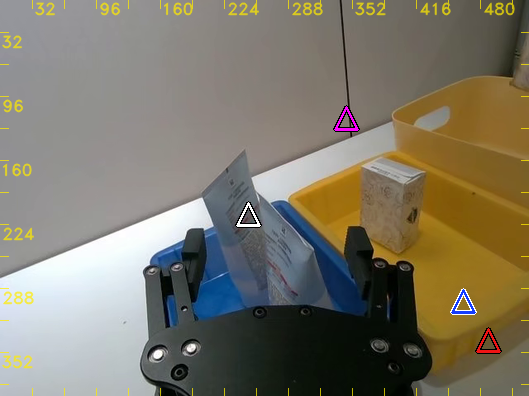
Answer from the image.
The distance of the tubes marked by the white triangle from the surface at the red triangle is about 0.239 meters.
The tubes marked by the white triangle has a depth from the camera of 0.285 meters.
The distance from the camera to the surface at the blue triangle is 0.316 meters.
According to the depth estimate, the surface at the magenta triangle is 0.649 meters from the camera.
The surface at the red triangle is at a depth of 0.284 meters.
